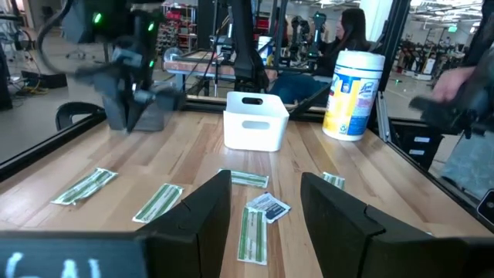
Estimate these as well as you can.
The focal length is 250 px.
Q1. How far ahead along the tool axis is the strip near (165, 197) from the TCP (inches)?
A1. Roughly 8.9 in.

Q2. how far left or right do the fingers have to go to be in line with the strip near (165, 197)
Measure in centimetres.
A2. It's 13.5 cm left.

